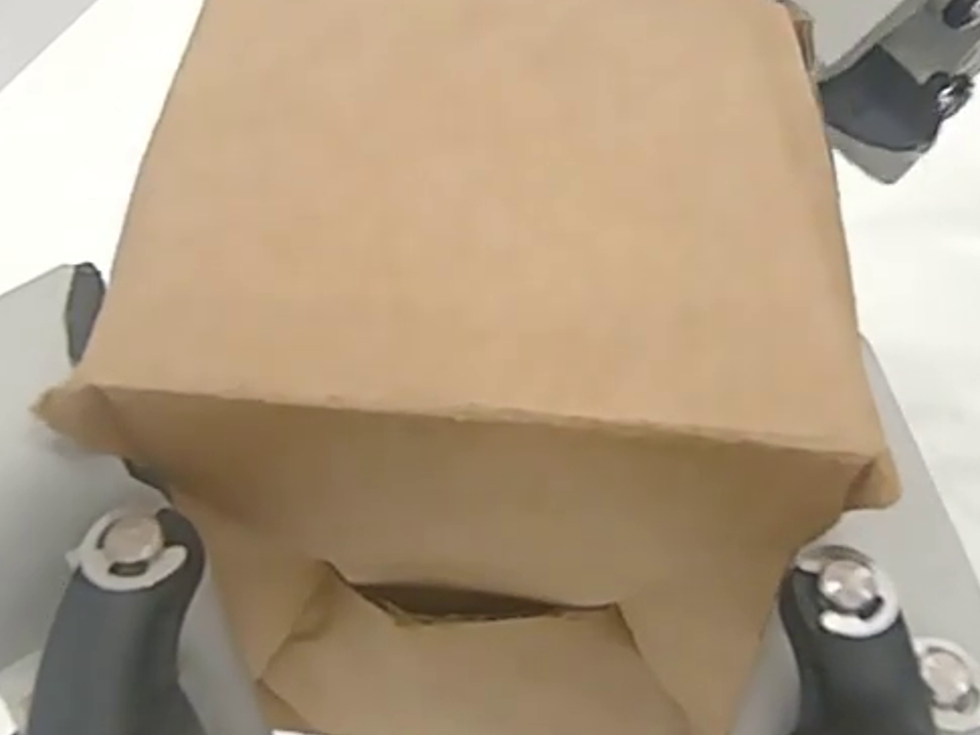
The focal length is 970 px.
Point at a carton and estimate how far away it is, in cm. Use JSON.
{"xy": [469, 211], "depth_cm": 9.7}
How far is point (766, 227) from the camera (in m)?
0.099
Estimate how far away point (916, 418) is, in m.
0.422
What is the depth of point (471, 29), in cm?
11.3
